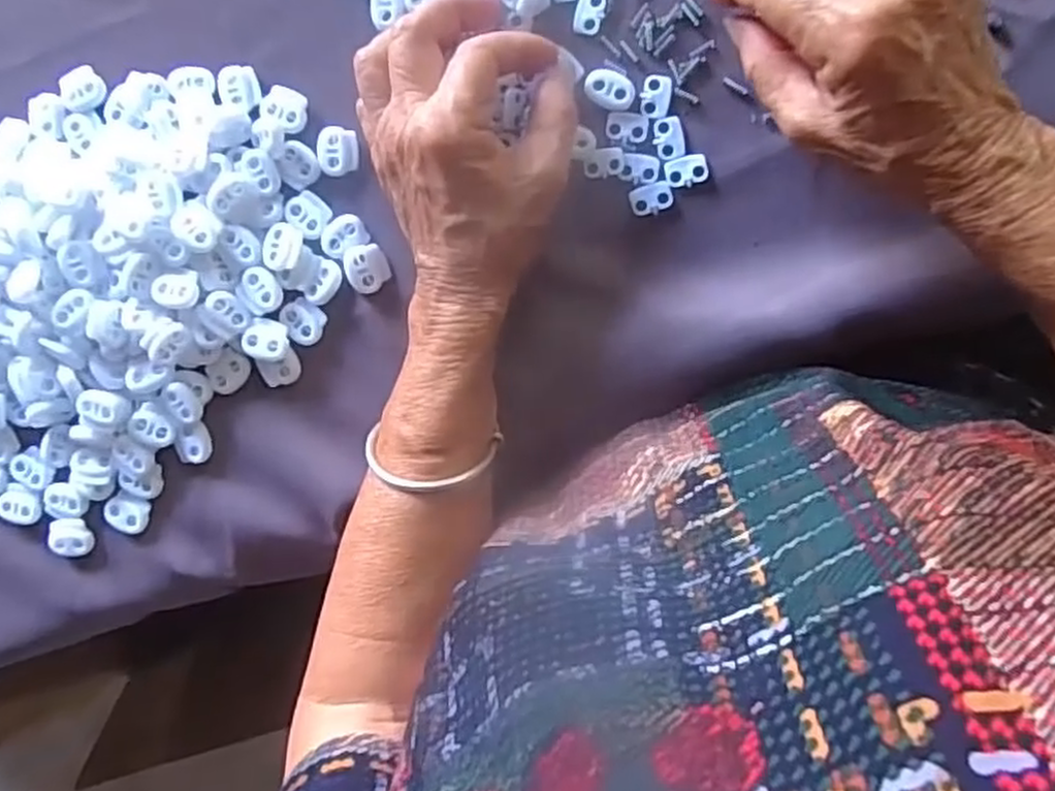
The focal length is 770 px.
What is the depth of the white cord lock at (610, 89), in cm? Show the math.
Edge pixels: (583, 89), (635, 89)
Real size: about 2.3 cm
Size in pixels = 635 - 583 = 52 px
Depth = focal length * real size / size in pixels = 770 * 2.3 / 52 = 34.1 cm
